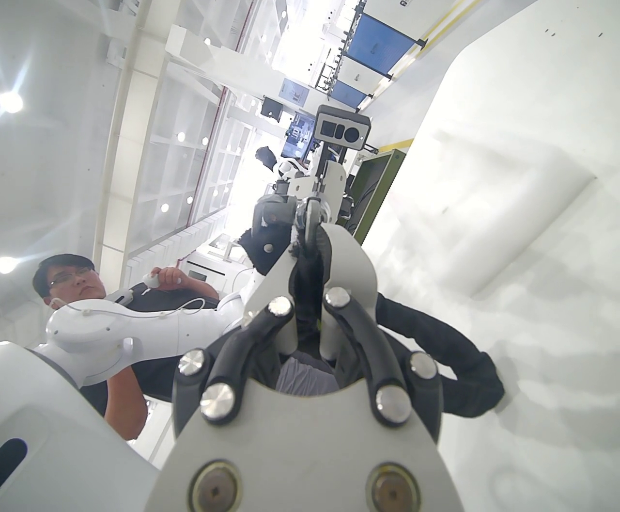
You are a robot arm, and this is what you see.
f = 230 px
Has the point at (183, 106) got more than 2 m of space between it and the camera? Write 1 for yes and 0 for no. 1
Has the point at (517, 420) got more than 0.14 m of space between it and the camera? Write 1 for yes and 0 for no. 1
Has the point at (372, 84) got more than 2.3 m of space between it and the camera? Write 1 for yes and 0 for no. 1
